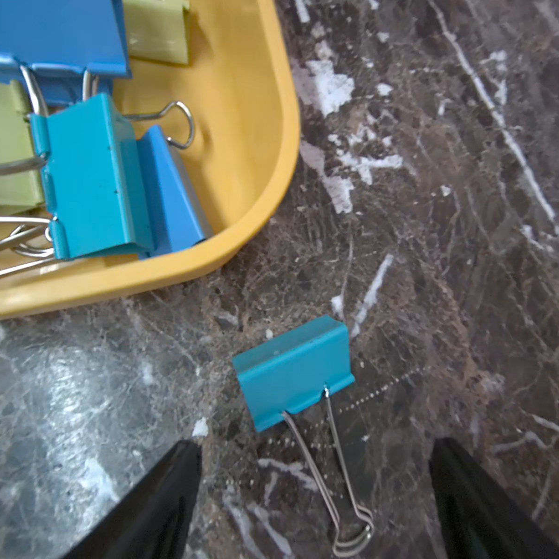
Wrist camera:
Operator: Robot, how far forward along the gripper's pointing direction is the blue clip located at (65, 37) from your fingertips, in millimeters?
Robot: 82 mm
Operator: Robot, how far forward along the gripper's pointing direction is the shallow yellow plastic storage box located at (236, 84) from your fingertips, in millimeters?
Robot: 116 mm
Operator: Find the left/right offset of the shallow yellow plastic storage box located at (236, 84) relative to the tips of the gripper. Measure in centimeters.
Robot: left by 3.9 cm
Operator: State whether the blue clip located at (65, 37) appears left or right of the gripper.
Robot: left
